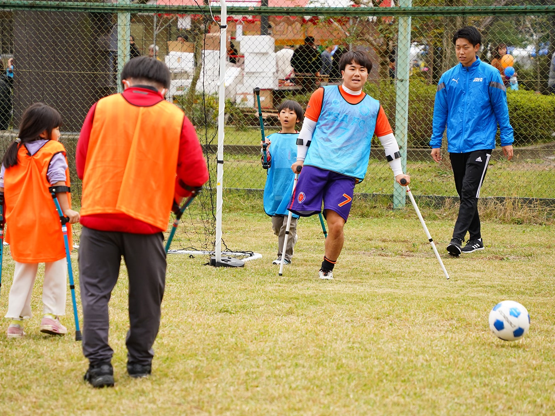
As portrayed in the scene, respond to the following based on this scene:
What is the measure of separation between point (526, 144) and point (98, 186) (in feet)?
58.4

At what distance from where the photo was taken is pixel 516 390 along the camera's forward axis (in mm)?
6322

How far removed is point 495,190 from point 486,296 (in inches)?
355

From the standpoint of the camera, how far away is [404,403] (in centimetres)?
598

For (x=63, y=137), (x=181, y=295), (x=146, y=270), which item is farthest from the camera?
(x=63, y=137)

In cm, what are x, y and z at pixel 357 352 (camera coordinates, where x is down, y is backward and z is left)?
(78, -736, -43)

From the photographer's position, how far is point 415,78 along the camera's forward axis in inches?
930

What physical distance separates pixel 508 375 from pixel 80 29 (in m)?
14.7

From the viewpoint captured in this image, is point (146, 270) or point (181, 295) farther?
point (181, 295)

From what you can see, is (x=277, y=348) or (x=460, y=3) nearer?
(x=277, y=348)

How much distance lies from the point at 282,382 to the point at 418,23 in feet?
56.1

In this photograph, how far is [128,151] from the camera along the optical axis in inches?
244

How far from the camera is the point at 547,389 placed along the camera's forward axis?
638 centimetres

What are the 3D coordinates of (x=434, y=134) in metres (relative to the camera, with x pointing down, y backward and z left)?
(-0.78, -14.41, -1.66)

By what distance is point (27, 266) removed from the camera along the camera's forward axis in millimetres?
8185

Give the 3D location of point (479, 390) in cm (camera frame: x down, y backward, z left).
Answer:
(84, -629, -93)

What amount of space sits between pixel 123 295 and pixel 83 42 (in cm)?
1109

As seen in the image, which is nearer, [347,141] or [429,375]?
[429,375]

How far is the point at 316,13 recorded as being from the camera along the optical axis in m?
16.3

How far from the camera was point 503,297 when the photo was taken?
33.0ft

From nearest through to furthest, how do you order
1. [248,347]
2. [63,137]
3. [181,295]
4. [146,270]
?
[146,270] → [248,347] → [181,295] → [63,137]

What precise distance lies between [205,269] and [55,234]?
392cm

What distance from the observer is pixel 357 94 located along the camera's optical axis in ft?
36.9
